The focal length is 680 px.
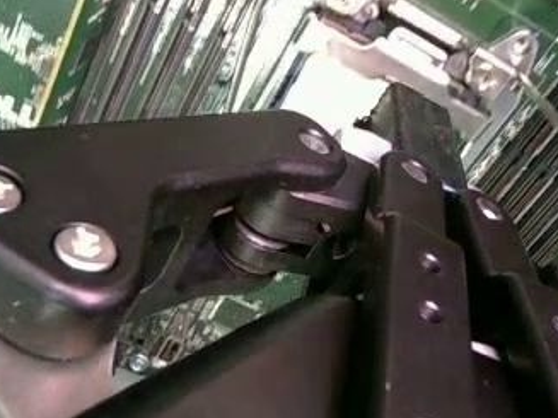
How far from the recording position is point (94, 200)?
0.271 feet

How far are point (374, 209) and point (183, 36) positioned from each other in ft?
0.353

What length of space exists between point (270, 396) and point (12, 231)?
32 millimetres

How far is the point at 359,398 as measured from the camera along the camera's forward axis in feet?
0.237

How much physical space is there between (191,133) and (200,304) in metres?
0.162

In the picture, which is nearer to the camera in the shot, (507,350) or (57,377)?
(57,377)

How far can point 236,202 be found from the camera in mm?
112

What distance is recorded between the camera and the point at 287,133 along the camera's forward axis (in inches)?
4.58

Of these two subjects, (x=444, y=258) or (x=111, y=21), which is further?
(x=111, y=21)

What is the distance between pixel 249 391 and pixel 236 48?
14.0cm

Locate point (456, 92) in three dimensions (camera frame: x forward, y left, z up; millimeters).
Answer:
(191, -51, 34)

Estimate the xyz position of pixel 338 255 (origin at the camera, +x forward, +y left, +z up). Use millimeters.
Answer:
(119, -11, -8)

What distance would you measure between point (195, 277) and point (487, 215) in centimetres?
5.6

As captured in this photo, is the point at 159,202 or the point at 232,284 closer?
the point at 159,202

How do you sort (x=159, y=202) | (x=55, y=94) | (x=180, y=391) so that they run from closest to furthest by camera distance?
(x=180, y=391) → (x=159, y=202) → (x=55, y=94)

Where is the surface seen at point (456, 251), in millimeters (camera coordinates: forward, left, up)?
(101, -27, -7)

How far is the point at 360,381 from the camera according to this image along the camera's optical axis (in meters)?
0.075

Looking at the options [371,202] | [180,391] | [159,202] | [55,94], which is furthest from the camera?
[55,94]

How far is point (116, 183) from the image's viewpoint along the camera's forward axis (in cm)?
8.7

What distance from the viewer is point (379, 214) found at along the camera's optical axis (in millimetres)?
106

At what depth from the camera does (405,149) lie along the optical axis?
0.139 m

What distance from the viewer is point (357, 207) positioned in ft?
0.383
